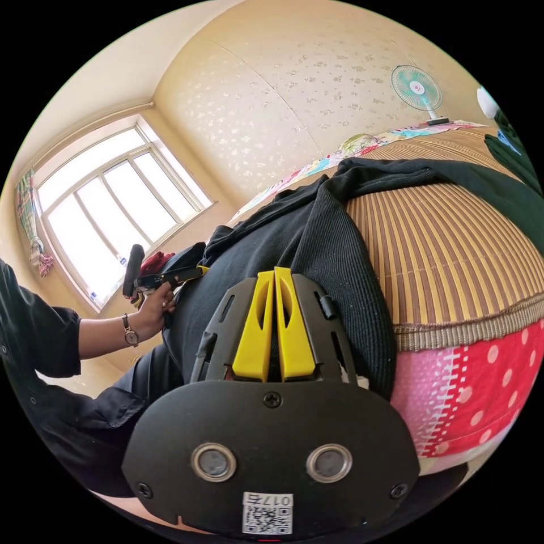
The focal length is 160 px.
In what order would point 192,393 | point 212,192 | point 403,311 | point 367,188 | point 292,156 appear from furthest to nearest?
point 212,192 → point 292,156 → point 367,188 → point 403,311 → point 192,393

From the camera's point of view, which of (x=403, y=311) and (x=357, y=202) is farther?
(x=357, y=202)

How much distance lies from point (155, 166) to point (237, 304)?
275.7cm

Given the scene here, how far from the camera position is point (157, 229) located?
1632 millimetres

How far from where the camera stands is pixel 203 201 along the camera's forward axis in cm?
193.7

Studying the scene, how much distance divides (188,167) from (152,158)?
2.235 ft

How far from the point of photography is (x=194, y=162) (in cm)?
173.6

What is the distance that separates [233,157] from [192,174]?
619 mm

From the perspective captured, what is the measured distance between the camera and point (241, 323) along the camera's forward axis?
78 mm

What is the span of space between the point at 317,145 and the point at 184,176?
69.05 inches

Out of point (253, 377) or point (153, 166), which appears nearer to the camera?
point (253, 377)

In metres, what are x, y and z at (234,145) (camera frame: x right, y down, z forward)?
(-0.445, -1.565, 1.472)

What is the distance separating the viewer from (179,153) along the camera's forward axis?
1.583m

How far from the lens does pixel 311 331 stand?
0.074 meters

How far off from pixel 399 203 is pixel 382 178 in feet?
0.252

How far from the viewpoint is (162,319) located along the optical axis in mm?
278

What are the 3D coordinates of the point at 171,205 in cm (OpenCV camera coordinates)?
(-135.5, -97.3, 175.7)

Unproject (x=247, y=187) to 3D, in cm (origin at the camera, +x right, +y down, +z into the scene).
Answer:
(-32.0, -118.7, 187.5)

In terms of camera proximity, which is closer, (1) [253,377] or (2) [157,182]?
(1) [253,377]

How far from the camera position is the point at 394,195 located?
15.2 centimetres

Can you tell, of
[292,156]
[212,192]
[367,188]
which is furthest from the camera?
[212,192]

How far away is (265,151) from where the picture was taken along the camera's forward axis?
141.8 cm
